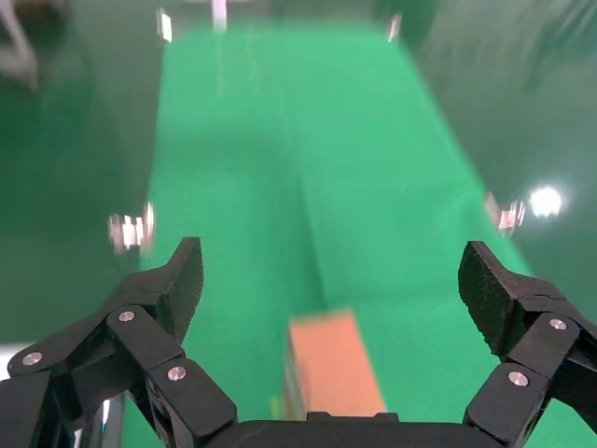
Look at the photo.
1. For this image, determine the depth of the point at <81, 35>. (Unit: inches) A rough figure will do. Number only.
75
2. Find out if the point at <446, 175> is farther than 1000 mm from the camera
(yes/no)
No
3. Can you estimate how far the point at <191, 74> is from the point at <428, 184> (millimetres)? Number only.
571
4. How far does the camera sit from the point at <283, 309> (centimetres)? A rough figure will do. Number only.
57
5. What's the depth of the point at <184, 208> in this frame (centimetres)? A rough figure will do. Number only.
68
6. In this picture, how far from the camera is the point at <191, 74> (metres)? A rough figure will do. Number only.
0.91
